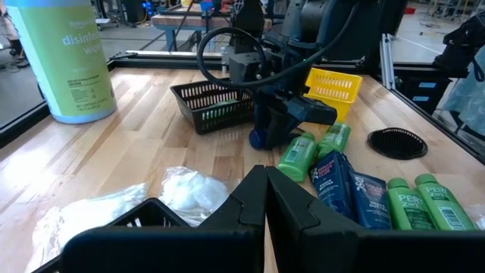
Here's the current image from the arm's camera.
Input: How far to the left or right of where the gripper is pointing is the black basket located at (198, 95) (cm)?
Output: 9.9 cm left, more or less.
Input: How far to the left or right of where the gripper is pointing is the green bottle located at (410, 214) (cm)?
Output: 15.9 cm right, more or less.
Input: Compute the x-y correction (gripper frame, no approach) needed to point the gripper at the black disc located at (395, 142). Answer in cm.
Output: It's 23.6 cm right and 8.7 cm down in the gripper's frame.
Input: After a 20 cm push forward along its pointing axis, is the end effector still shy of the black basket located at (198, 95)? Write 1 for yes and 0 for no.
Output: 1
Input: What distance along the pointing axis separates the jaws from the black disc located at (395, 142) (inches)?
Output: 10.9 in in the pointing direction.
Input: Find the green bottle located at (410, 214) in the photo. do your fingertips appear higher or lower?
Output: In the photo, the fingertips appear higher than the green bottle located at (410, 214).
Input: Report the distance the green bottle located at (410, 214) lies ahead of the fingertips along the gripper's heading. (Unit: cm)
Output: About 11.1 cm.
